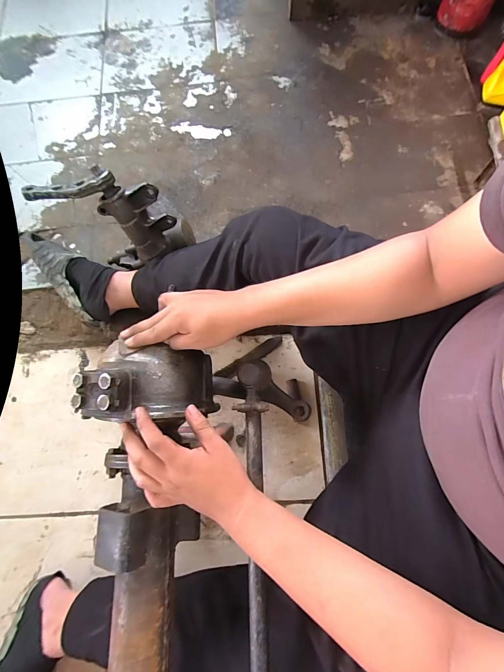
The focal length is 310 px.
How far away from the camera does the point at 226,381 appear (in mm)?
532

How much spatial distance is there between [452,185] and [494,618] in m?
0.947

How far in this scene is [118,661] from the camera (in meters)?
0.352

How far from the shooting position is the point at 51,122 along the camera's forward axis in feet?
3.031

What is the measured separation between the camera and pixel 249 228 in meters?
0.534

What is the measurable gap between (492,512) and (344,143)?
0.977 metres

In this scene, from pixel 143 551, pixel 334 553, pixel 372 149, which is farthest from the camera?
pixel 372 149

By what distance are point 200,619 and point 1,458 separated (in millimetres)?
570

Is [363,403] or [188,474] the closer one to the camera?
[188,474]

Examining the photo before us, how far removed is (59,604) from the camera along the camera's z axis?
1.811 feet

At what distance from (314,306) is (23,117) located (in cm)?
111.8

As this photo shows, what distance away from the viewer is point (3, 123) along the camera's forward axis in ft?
3.006

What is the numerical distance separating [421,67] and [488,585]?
1.277m

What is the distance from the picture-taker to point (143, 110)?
3.105 feet

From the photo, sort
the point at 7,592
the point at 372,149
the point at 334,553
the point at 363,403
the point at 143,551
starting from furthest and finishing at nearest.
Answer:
the point at 372,149 → the point at 7,592 → the point at 363,403 → the point at 143,551 → the point at 334,553

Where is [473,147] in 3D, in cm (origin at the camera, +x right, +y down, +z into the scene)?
(62.5, -53.1, 86.5)

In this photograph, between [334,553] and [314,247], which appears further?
[314,247]

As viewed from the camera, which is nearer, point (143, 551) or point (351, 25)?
point (143, 551)

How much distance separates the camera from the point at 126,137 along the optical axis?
0.921 metres

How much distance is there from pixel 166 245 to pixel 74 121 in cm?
59.5

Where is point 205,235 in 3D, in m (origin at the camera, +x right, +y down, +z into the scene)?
(-0.132, -0.283, 0.862)

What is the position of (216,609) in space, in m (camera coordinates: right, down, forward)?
(-0.054, 0.416, 0.466)

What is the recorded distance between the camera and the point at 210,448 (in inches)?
14.90
